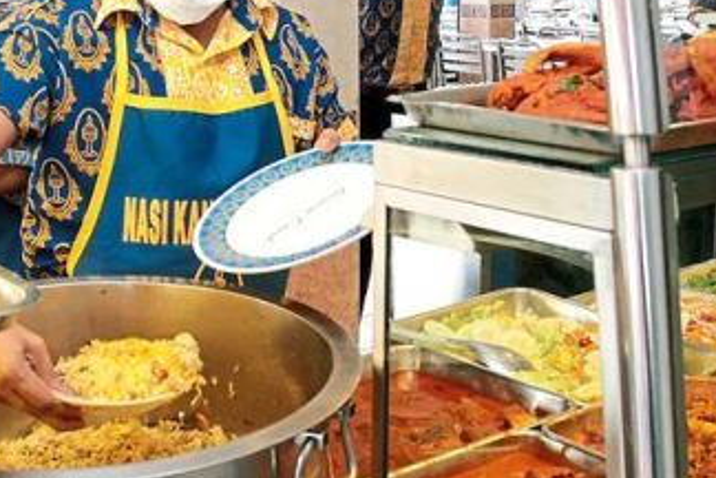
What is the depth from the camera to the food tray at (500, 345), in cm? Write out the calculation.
Edges: (396, 323), (600, 398)
True size across the line of sight: about 27.6 cm
Size in pixels = sqrt((600 - 396)^2 + (398 - 323)^2) = 217 px
Focal length: about 1230 px
Depth = focal length * true size / size in pixels = 1230 * 27.6 / 217 = 156.4 cm
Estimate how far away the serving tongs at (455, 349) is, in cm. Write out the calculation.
Edges: (396, 326), (531, 370)
True size across the line of sight: about 18.8 cm
Size in pixels = sqrt((531 - 396)^2 + (370 - 326)^2) = 142 px
Depth = focal length * true size / size in pixels = 1230 * 18.8 / 142 = 162.8 cm
